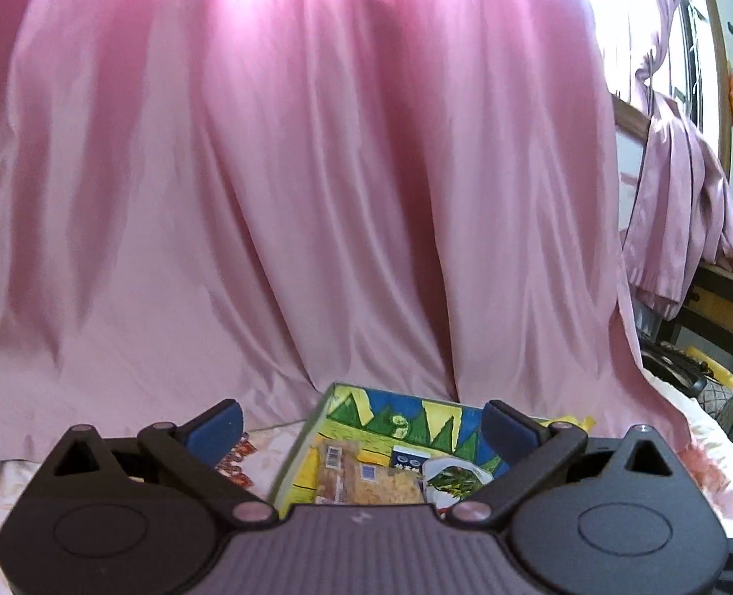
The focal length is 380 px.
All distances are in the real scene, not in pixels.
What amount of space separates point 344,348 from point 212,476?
1.481 ft

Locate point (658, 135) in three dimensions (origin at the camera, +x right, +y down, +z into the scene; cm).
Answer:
(66.5, -37.9, 59.7)

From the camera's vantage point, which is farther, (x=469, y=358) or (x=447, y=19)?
(x=469, y=358)

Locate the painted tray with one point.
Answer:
[305,446]

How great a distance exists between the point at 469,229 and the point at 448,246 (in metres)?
0.035

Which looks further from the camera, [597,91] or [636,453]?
[597,91]

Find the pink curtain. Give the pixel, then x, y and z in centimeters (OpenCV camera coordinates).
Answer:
[309,189], at (-7.0, -13.2, 44.2)

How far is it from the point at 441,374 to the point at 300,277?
25.2 centimetres

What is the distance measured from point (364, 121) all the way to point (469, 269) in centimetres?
23.4

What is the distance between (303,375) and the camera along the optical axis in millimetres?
519

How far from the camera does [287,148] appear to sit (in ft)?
1.342

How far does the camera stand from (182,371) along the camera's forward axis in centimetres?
44.7

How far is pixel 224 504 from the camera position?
60 mm

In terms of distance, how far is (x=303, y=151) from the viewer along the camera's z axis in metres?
0.425

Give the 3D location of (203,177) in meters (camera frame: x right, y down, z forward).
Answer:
(-0.198, -0.149, 0.412)

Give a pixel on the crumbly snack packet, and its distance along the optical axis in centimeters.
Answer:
(370, 481), 31.0 centimeters

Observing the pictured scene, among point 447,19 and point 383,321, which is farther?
point 383,321

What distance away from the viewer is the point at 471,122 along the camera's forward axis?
411 millimetres

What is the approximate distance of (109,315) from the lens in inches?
16.20

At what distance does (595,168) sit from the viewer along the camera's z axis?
1.468ft
